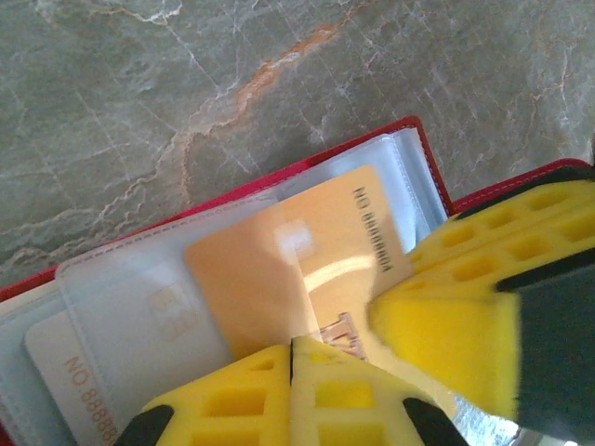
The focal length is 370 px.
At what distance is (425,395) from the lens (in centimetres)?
6.5

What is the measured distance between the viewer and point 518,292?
7.3 centimetres

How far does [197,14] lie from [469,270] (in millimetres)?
102

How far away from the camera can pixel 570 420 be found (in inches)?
3.15

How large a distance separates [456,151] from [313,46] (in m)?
0.08

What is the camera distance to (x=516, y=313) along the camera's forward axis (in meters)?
0.07

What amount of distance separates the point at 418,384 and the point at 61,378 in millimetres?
94

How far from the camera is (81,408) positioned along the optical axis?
0.07 meters

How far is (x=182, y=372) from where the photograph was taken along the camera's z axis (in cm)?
8.2

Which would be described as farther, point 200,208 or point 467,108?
point 467,108

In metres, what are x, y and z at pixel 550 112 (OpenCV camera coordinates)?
(0.163, -0.070, 0.229)

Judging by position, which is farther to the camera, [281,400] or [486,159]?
[486,159]

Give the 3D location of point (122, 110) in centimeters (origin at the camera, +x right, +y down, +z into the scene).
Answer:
(-4.2, -2.8, 8.9)

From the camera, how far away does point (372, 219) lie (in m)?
0.10

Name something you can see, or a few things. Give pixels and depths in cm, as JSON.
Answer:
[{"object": "orange credit card", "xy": [288, 269], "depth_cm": 9.3}, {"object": "pale card", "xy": [84, 367], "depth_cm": 7.4}]

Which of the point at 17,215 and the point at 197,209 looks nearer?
the point at 17,215

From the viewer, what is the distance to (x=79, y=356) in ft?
0.24

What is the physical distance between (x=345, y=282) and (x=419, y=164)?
6.4 cm
